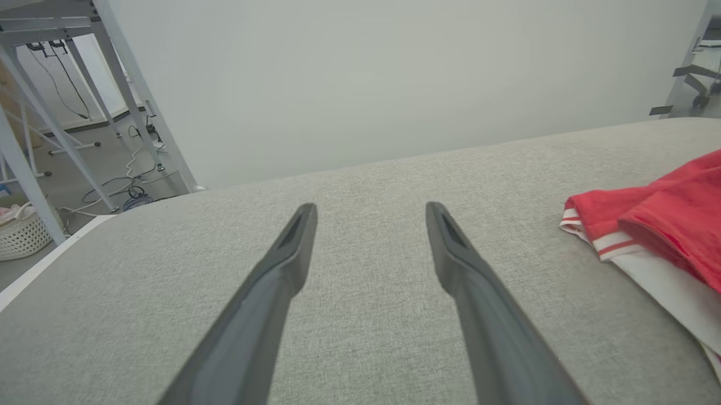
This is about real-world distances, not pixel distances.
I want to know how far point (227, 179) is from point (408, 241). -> About 22.3 in
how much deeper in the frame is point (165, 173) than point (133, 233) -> About 41.9 in
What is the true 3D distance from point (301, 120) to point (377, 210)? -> About 15.0 in
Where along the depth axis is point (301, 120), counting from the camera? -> About 23.5 in
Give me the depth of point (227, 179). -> About 26.4 in
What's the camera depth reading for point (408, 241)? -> About 9.8 in
